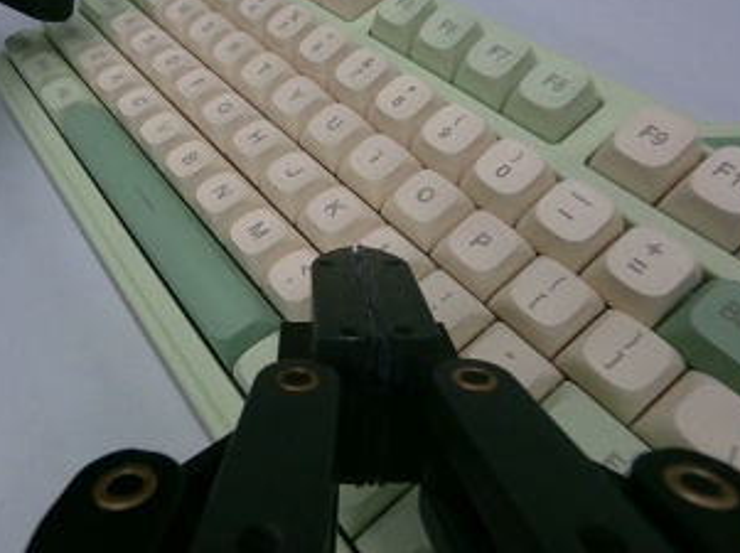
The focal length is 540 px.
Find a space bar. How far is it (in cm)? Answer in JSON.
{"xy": [232, 313], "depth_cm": 13.2}
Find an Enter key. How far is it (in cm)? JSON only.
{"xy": [738, 337], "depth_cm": 10.0}
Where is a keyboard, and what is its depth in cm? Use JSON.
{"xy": [276, 111], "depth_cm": 16.7}
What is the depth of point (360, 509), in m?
0.089
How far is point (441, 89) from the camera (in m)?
0.157
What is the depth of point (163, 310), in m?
0.141
